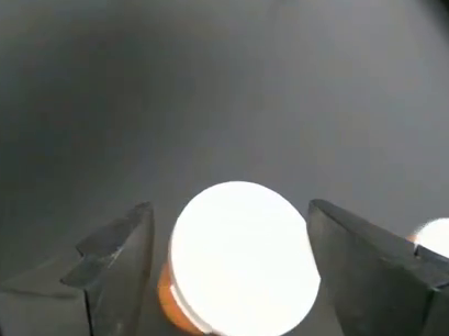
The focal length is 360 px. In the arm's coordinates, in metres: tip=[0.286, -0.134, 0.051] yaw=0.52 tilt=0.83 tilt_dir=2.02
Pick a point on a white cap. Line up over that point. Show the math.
White cap: pixel (246, 279)
Spot straight below the gripper: (229, 215)
Error right in the picture ≈ 0.004 m
Error up in the picture ≈ -0.019 m
Picture right, in the arm's axes = (cos(yaw), sin(yaw)) = (cos(0.52), sin(0.52)) = (0.868, 0.497)
Picture up, in the arm's axes = (-sin(yaw), cos(yaw)) = (-0.497, 0.868)
Move = error right × picture right + error up × picture up = 0.004 × (0.868, 0.497) + (-0.019) × (-0.497, 0.868) = (0.013, -0.015) m
New position = tip + move = (0.286, -0.134) + (0.013, -0.015) = (0.299, -0.149) m
Length of the move = √(0.013² + (-0.015)²) = 0.01985 m
Lined up already (within 0.02 m)? 0.01985 < 0.02, so yes
